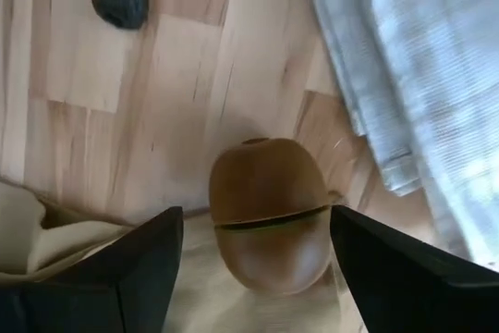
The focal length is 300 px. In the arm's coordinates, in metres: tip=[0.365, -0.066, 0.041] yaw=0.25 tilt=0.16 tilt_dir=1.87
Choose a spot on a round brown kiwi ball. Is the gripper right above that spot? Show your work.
Round brown kiwi ball: pixel (268, 191)
Spot straight below the gripper: (260, 212)
Gap right in the picture ≈ 0.004 m
Gap up in the picture ≈ 0.007 m
Picture right, in the arm's axes = (cos(yaw), sin(yaw)) = (cos(0.25), sin(0.25)) = (0.969, 0.247)
Picture up, in the arm's axes = (-sin(yaw), cos(yaw)) = (-0.247, 0.969)
Move = gap right × picture right + gap up × picture up = 0.004 × (0.969, 0.247) + 0.007 × (-0.247, 0.969) = (0.002, 0.008) m
New position = tip + move = (0.365, -0.066) + (0.002, 0.008) = (0.367, -0.058) m
Distance to move = √(0.002² + 0.008²) = 0.008 m
Lined up (within 0.02 m)? 0.008 < 0.02, so yes
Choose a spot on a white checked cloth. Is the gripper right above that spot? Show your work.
White checked cloth: pixel (446, 45)
Spot straight below the gripper: (260, 212)
Gap right in the picture ≈ 0.076 m
Gap up in the picture ≈ 0.063 m
Picture right, in the arm's axes = (cos(yaw), sin(yaw)) = (cos(0.25), sin(0.25)) = (0.969, 0.247)
Picture up, in the arm's axes = (-sin(yaw), cos(yaw)) = (-0.247, 0.969)
Move = gap right × picture right + gap up × picture up = 0.076 × (0.969, 0.247) + 0.063 × (-0.247, 0.969) = (0.058, 0.080) m
New position = tip + move = (0.365, -0.066) + (0.058, 0.080) = (0.423, 0.014) m
Distance to move = √(0.058² + 0.080²) = 0.099 m
Lined up (within 0.02 m)? 0.099 ≥ 0.02, so no
